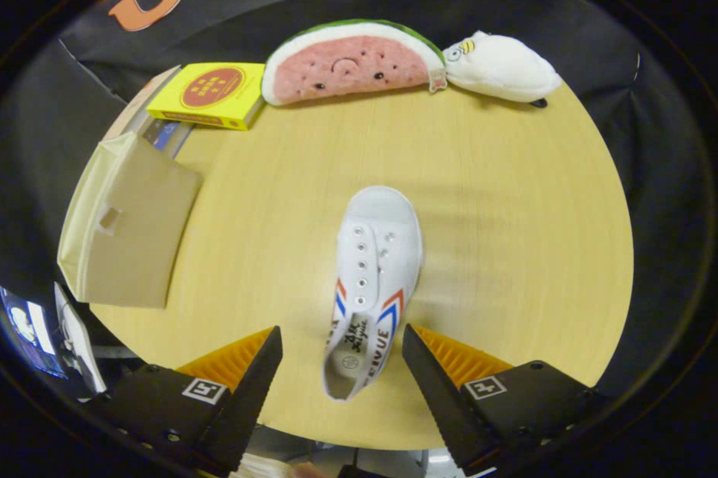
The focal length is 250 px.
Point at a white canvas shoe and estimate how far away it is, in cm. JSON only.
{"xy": [379, 238], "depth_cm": 22.5}
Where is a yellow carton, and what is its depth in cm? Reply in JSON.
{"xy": [212, 93], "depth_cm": 35.3}
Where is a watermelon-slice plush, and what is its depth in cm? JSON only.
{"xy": [345, 57], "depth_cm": 27.2}
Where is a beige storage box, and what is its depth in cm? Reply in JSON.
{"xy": [137, 189], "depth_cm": 24.2}
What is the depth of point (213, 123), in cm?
37.0
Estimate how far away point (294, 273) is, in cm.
27.8
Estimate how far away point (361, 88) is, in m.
0.33
